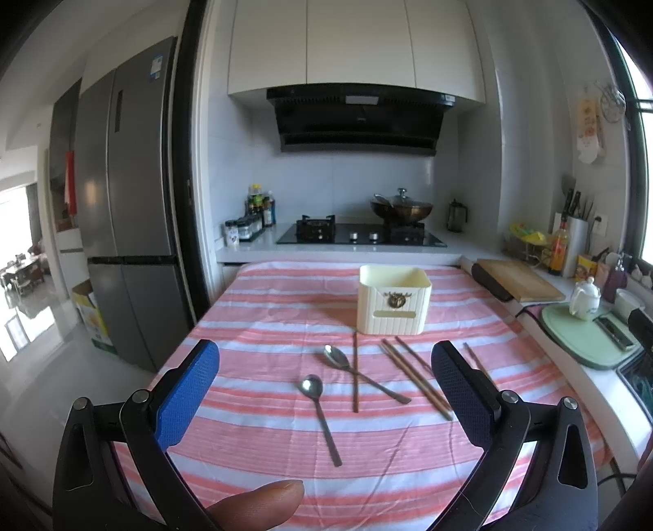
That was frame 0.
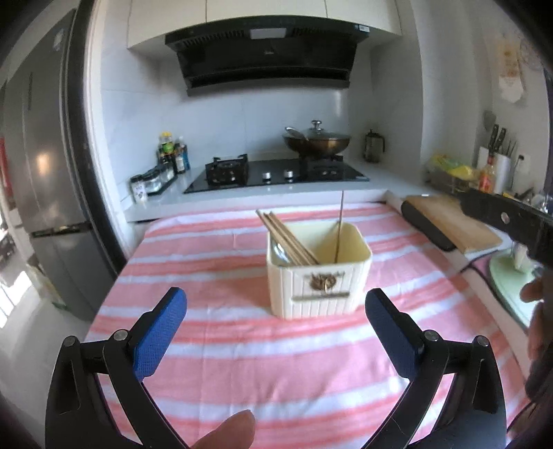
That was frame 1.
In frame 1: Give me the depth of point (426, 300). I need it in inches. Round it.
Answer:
Approximately 13in
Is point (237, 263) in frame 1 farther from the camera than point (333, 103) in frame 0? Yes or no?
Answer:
No
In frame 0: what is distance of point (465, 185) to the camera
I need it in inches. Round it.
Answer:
Approximately 49in
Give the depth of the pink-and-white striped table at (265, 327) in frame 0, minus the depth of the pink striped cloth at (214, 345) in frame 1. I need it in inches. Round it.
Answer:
11in
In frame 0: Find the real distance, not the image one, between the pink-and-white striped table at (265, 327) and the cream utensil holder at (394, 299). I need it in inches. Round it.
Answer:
Approximately 12in
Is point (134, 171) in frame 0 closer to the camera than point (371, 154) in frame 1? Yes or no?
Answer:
Yes
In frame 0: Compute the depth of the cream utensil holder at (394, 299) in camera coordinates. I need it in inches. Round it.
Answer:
Approximately 21in
